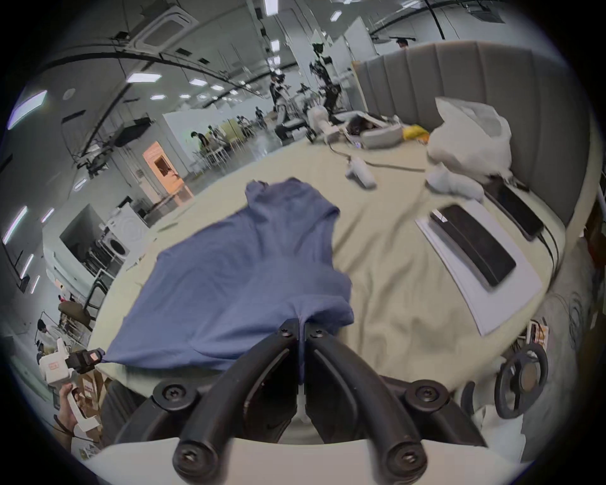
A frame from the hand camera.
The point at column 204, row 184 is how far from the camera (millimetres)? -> 3888 mm
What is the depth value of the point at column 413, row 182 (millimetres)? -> 344 mm
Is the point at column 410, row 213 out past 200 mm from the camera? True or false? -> True
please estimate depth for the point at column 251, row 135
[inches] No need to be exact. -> 244 in
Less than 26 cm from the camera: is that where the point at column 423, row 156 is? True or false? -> False
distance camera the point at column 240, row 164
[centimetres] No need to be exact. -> 364 cm
